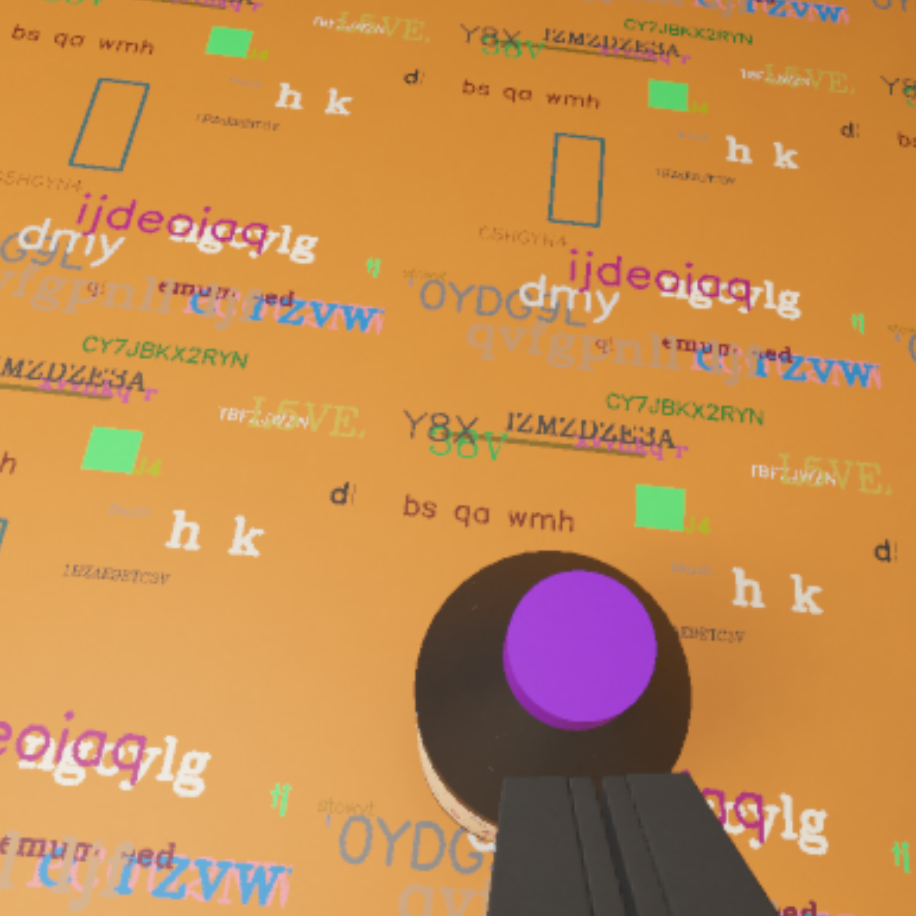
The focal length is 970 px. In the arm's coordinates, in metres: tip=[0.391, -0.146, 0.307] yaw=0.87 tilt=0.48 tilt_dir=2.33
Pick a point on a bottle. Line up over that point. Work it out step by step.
Bottle: pixel (554, 672)
Spot straight below the gripper: (482, 859)
Offset right in the picture: about 0.007 m
Offset up in the picture: about 0.032 m
Picture right, in the arm's axes = (cos(yaw), sin(yaw)) = (cos(0.87), sin(0.87)) = (0.645, 0.764)
Picture up, in the arm's axes = (-sin(yaw), cos(yaw)) = (-0.764, 0.645)
Move = offset right * picture right + offset up * picture up = 0.007 * (0.645, 0.764) + 0.032 * (-0.764, 0.645) = (-0.020, 0.026) m
Goal = tip + move = (0.391, -0.146) + (-0.020, 0.026) = (0.371, -0.120) m
Distance to move = sqrt((-0.020)^2 + 0.026^2) = 0.033 m
Lined up before moving (within 0.02 m)? 0.033 >= 0.02, so no
